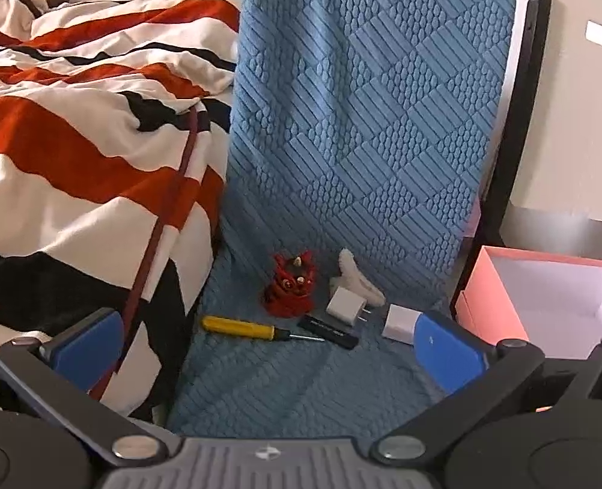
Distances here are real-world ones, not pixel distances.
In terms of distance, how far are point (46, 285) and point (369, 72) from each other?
1.539 ft

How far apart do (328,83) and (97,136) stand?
1.053 ft

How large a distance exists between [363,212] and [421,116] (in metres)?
0.166

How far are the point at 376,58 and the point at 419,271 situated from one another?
339 millimetres

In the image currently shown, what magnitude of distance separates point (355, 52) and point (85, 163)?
383 millimetres

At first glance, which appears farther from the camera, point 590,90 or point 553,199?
point 553,199

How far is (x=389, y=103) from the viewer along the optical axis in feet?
1.924

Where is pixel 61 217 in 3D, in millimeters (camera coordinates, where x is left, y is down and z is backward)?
(262, -27, -448)

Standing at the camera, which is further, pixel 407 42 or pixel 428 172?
pixel 428 172

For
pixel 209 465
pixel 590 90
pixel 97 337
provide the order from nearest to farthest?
pixel 209 465, pixel 97 337, pixel 590 90

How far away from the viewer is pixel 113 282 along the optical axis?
1.402 ft

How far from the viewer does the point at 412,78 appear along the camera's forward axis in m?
0.568

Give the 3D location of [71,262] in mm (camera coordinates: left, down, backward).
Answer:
(226, 21, -406)

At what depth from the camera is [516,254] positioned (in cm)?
67.2

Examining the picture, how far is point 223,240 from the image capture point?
2.259 ft

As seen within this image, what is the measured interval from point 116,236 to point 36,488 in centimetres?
44.8

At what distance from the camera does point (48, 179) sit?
0.473 meters

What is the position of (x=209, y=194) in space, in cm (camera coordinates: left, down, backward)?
(13.5, -7.3, -65.9)

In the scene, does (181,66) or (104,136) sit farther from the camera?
(181,66)

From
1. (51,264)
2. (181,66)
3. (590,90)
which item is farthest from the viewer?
(181,66)

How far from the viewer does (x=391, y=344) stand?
0.647 m

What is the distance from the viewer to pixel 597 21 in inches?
19.41

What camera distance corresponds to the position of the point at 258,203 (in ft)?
2.179
